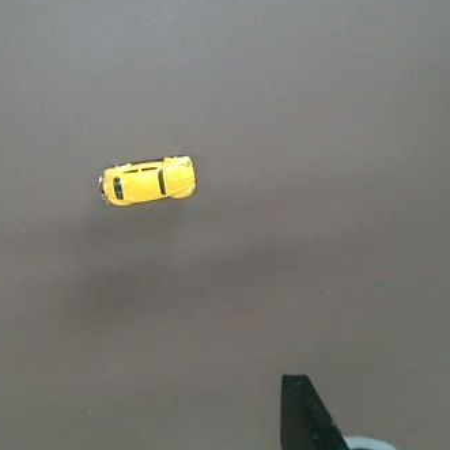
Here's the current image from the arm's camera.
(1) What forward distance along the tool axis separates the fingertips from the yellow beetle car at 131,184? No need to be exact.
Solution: The fingertips would draw even with the yellow beetle car at 131,184 after a forward move of 17 in.
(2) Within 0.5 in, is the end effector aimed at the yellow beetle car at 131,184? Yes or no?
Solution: no
